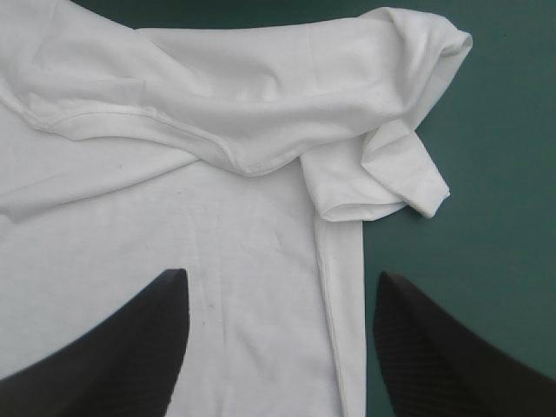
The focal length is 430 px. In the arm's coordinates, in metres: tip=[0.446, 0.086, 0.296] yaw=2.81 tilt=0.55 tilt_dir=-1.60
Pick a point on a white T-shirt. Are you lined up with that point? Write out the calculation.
White T-shirt: at (230, 156)
Going straight down, the gripper lands at: (326, 275)
Gap right in the picture ~ -0.074 m
Gap up in the picture ~ 0.090 m
Picture right, in the arm's axes = (cos(yaw), sin(yaw)) = (cos(2.81), sin(2.81)) = (-0.946, 0.326)
Picture up, in the arm's axes = (-sin(yaw), cos(yaw)) = (-0.326, -0.946)
Move = gap right * picture right + gap up * picture up = -0.074 * (-0.946, 0.326) + 0.090 * (-0.326, -0.946) = (0.041, -0.109) m
Goal = tip + move = (0.446, 0.086) + (0.041, -0.109) = (0.487, -0.023) m
Distance to move = sqrt(0.041**2 + (-0.109)**2) = 0.116 m
Lined up (within 0.02 m)? 0.116 >= 0.02, so no
